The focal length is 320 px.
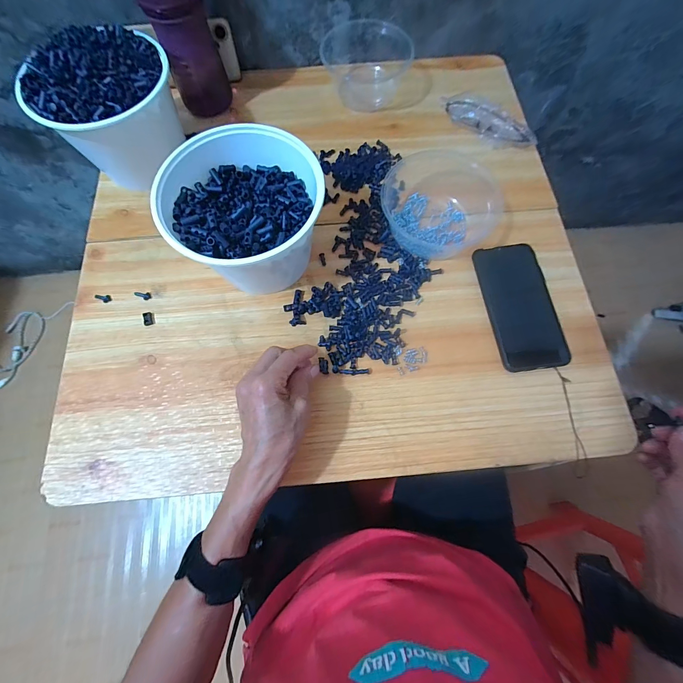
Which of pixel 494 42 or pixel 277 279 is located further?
pixel 494 42

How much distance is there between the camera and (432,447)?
34.9 centimetres

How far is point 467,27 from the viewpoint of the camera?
508 millimetres

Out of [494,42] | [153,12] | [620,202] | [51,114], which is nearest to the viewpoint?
[51,114]

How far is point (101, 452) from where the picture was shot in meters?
0.352

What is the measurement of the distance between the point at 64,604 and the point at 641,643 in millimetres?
1089

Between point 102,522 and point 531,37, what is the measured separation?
1343 mm

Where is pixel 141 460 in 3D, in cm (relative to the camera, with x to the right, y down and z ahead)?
(-22.3, 13.4, 35.5)

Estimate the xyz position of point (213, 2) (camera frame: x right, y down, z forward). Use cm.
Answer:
(-18.0, -47.8, 44.8)

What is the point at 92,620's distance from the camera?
2.392 ft

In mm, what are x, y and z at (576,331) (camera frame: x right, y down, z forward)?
(290, -13, 392)

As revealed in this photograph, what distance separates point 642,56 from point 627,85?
0.160ft

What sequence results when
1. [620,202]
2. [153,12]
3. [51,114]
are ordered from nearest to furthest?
[51,114]
[153,12]
[620,202]

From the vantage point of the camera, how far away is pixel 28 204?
0.752 m

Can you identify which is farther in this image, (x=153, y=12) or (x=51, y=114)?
(x=153, y=12)

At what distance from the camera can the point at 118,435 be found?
359 mm

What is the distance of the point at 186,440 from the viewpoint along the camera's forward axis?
36.0 centimetres

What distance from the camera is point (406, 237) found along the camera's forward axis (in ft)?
1.382

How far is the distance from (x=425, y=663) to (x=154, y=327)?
0.413 m

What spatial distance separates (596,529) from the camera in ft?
2.420

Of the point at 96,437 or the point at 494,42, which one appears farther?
the point at 494,42

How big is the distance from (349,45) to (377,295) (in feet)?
1.420

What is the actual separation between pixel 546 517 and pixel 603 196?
3.051 feet
